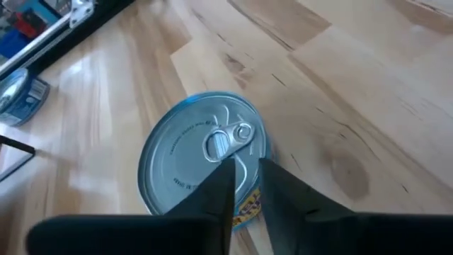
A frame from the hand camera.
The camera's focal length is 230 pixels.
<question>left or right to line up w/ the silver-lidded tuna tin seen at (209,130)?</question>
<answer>Left</answer>
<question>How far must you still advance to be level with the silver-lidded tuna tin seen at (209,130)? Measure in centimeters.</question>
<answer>4.4 cm</answer>
